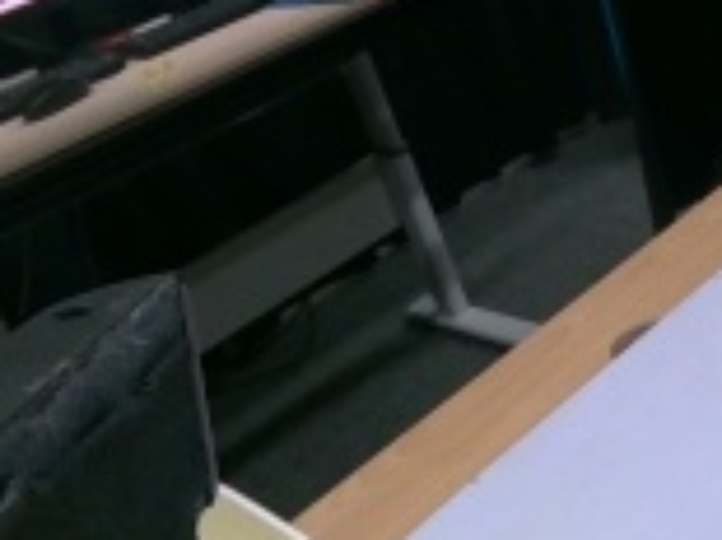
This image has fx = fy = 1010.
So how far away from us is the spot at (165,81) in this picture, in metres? Approximately 1.325 metres.
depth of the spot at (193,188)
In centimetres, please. Approximately 188.7 centimetres.
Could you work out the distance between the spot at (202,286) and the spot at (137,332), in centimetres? Approximately 178.7 centimetres.
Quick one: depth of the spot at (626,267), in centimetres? Approximately 66.4 centimetres.
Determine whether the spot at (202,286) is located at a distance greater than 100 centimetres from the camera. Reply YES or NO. YES.
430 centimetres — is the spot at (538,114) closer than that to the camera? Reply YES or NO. YES.
